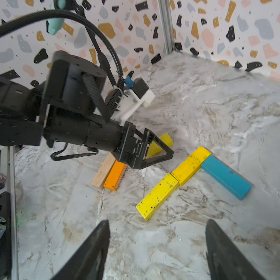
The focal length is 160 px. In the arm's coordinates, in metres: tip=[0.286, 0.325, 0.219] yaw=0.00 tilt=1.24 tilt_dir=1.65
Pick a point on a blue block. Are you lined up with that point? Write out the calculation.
Blue block: at (226, 179)
Where the gripper would land if lowered straight down: (186, 271)
Offset right in the picture ≈ 0.090 m
Offset up in the picture ≈ 0.123 m
Picture right, in the arm's axes = (cos(yaw), sin(yaw)) = (cos(0.00), sin(0.00)) = (1.000, 0.000)
Picture up, in the arm's axes = (-sin(yaw), cos(yaw)) = (0.000, 1.000)
Move = offset right · picture right + offset up · picture up = 0.090 · (1.000, 0.000) + 0.123 · (0.000, 1.000) = (0.090, 0.123) m
Target = tip + move = (0.286, 0.325) + (0.090, 0.123) = (0.376, 0.448) m
Distance to move = √(0.090² + 0.123²) = 0.152 m
Lined up (within 0.02 m)? 0.152 ≥ 0.02, so no
